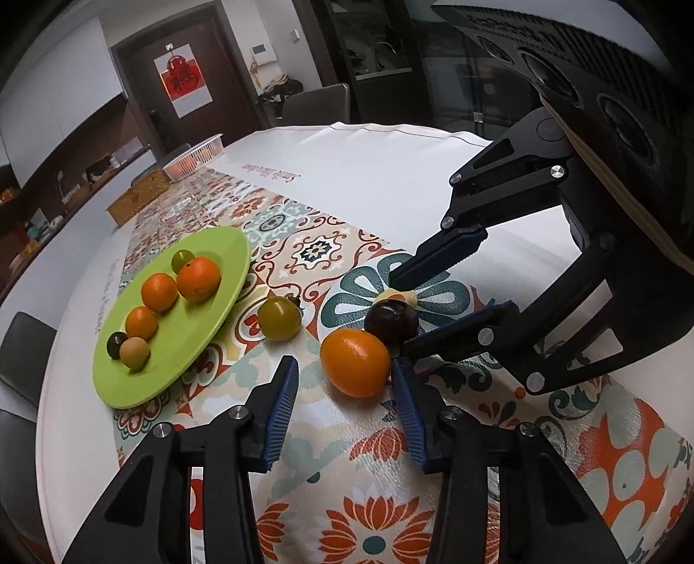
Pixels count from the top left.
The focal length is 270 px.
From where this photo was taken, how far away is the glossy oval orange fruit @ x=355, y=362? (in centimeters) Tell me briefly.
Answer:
The camera is 11.4cm from the glossy oval orange fruit @ x=355, y=362.
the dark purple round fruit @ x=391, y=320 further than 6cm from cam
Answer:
yes
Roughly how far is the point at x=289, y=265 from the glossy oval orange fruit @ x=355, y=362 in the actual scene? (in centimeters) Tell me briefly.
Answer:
About 12.7cm, straight-line.
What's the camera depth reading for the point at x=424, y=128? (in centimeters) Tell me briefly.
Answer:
I'd estimate 38.8cm.
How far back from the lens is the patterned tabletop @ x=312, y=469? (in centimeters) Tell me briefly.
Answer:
10.8cm, roughly.
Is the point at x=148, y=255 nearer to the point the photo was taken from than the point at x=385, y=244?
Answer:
no
